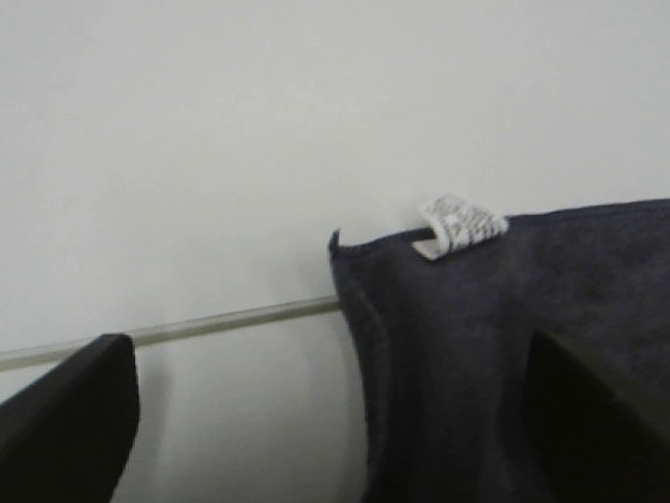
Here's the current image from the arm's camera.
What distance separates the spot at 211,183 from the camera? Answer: 20 centimetres
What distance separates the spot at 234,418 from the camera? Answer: 16 centimetres
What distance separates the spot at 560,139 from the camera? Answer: 23 centimetres
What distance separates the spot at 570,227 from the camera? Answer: 20 centimetres
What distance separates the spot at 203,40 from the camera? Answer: 24 centimetres
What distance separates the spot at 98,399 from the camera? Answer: 10 centimetres
